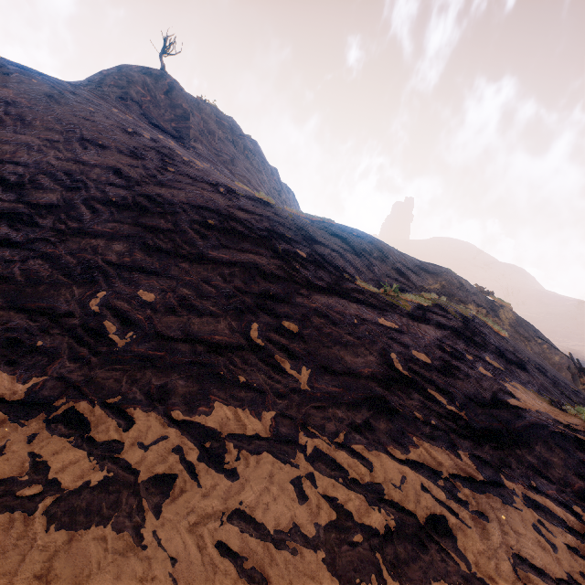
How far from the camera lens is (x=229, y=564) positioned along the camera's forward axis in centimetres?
241

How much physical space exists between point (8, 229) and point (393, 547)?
942cm

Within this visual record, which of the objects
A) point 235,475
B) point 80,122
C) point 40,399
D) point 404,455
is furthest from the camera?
point 80,122

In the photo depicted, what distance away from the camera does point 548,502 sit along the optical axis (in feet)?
13.3

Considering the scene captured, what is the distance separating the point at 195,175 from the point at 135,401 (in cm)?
1121

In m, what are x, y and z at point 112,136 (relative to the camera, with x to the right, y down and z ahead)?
(-7.92, -6.87, 12.89)

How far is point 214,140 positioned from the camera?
26.6 metres

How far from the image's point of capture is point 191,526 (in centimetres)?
264

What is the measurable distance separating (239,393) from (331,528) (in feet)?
6.72

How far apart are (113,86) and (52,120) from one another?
13.8 m

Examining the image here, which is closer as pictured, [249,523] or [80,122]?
[249,523]

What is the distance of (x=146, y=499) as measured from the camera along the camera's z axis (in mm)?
2764

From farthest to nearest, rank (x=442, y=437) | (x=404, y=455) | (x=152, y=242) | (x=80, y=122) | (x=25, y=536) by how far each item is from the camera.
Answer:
1. (x=80, y=122)
2. (x=152, y=242)
3. (x=442, y=437)
4. (x=404, y=455)
5. (x=25, y=536)

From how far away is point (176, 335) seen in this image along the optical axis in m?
5.20

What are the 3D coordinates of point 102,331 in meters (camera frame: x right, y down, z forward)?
(-3.13, 0.64, 4.83)

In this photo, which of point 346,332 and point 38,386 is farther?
point 346,332

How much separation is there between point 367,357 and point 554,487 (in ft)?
10.8

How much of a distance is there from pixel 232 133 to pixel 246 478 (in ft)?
109

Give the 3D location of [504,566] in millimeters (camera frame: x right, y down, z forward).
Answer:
(2151, 2782, 2973)

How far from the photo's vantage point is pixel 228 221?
960 centimetres

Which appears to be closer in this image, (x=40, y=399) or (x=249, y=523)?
(x=249, y=523)

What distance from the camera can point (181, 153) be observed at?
1603 centimetres

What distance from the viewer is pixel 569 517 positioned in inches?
155
